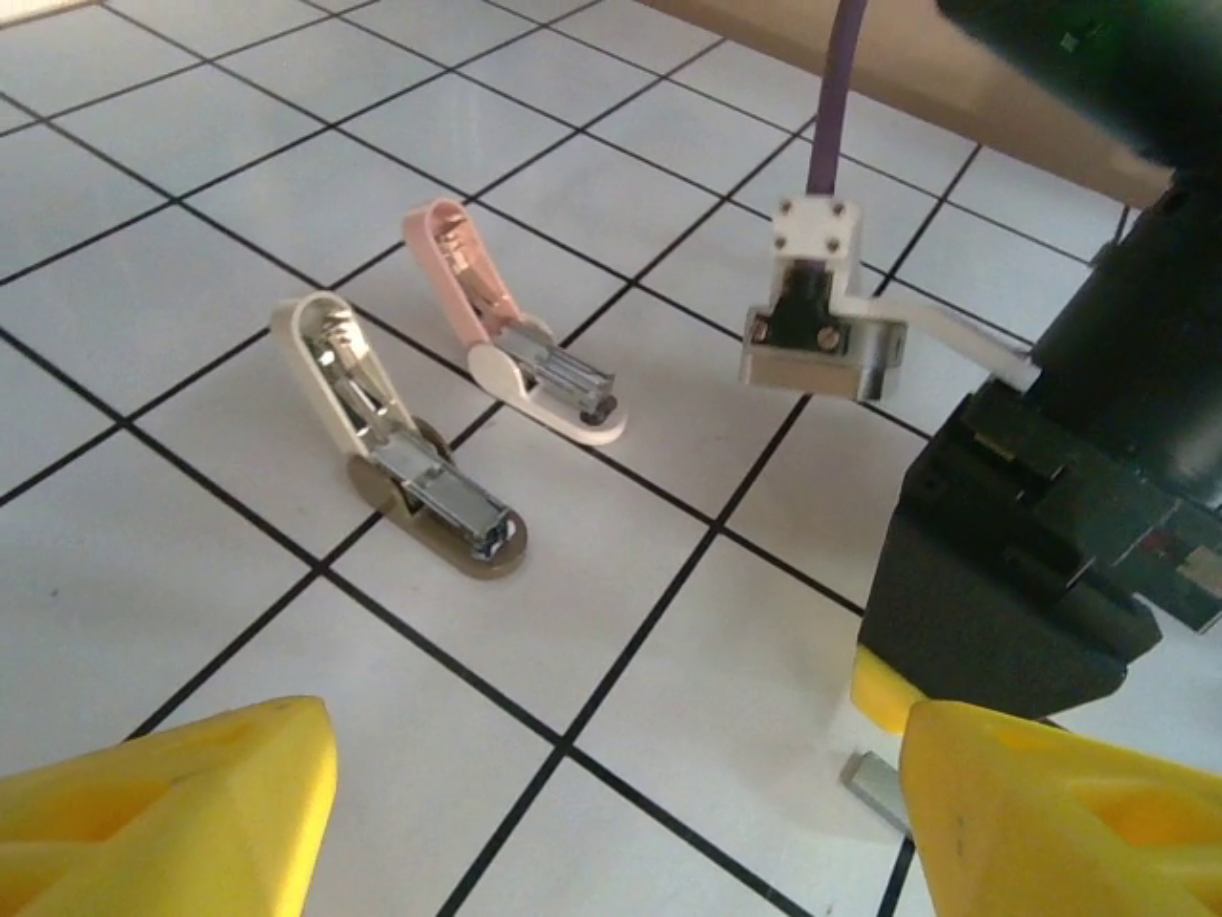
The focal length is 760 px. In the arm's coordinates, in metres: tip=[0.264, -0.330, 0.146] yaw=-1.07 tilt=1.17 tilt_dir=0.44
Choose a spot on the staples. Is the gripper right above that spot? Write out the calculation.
Staples: pixel (873, 780)
Spot straight below the gripper: below the picture
Gap right in the picture ≈ 0.099 m
Gap up in the picture ≈ 0.041 m
Picture right, in the arm's axes = (cos(yaw), sin(yaw)) = (cos(-1.07), sin(-1.07)) = (0.480, -0.877)
Picture up, in the arm's axes = (-sin(yaw), cos(yaw)) = (0.877, 0.480)
Move = gap right × picture right + gap up × picture up = 0.099 × (0.480, -0.877) + 0.041 × (0.877, 0.480) = (0.083, -0.067) m
Goal = tip + move = (0.264, -0.330) + (0.083, -0.067) = (0.347, -0.397) m
Distance to move = √(0.083² + (-0.067)²) = 0.107 m
Lined up (within 0.02 m)? 0.107 ≥ 0.02, so no
